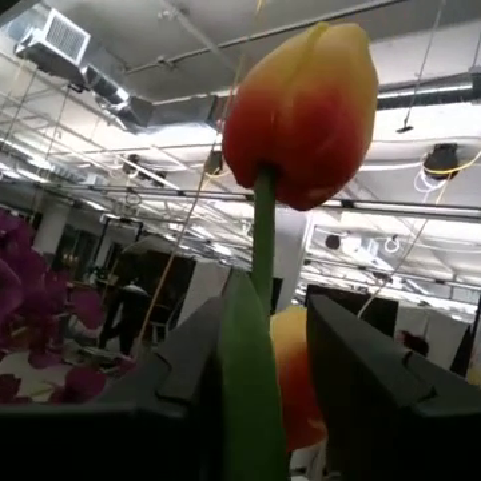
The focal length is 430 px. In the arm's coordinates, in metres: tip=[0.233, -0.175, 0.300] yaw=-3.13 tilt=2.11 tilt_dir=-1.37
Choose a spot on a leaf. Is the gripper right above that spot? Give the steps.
Leaf: pixel (253, 445)
Going straight down, the gripper lands at: (270, 314)
Error right in the picture ≈ 0.001 m
Error up in the picture ≈ -0.038 m
Picture right, in the arm's axes = (cos(yaw), sin(yaw)) = (cos(-3.13), sin(-3.13)) = (-1.000, -0.012)
Picture up, in the arm's axes = (-sin(yaw), cos(yaw)) = (0.012, -1.000)
Move = error right × picture right + error up × picture up = 0.001 × (-1.000, -0.012) + (-0.038) × (0.012, -1.000) = (-0.001, 0.038) m
New position = tip + move = (0.233, -0.175) + (-0.001, 0.038) = (0.232, -0.137) m
Distance to move = √((-0.001)² + 0.038²) = 0.038 m
Lined up (within 0.02 m)? 0.038 ≥ 0.02, so no
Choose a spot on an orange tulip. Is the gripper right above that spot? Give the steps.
Orange tulip: pixel (303, 107)
Going straight down, the gripper lands at: (270, 314)
Error right in the picture ≈ -0.007 m (measured parallel to the ground, though from here the point appears right of the landing spot)
Error up in the picture ≈ -0.022 m (measured parallel to the ground, though from here the point appears above the landing spot)
Picture right, in the arm's axes = (cos(yaw), sin(yaw)) = (cos(-3.13), sin(-3.13)) = (-1.000, -0.012)
Picture up, in the arm's axes = (-sin(yaw), cos(yaw)) = (0.012, -1.000)
Move = error right × picture right + error up × picture up = -0.007 × (-1.000, -0.012) + (-0.022) × (0.012, -1.000) = (0.007, 0.022) m
New position = tip + move = (0.233, -0.175) + (0.007, 0.022) = (0.240, -0.153) m
Distance to move = √(0.007² + 0.022²) = 0.023 m
Lined up (within 0.02 m)? 0.023 ≥ 0.02, so no
